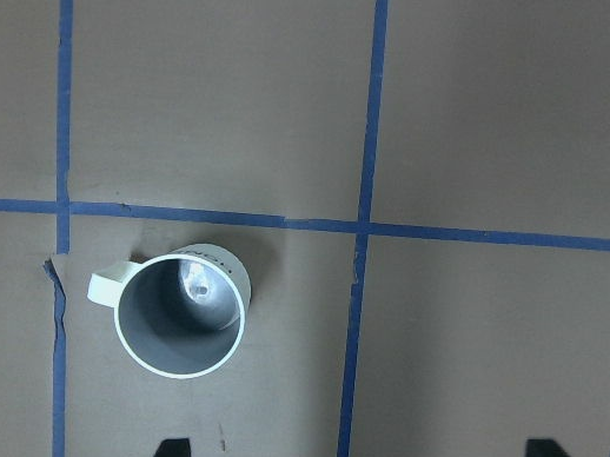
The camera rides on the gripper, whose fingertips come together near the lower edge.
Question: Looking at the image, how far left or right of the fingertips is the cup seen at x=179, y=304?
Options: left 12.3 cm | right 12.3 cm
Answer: left 12.3 cm

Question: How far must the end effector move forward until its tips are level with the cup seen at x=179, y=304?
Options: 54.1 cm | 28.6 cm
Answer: 28.6 cm

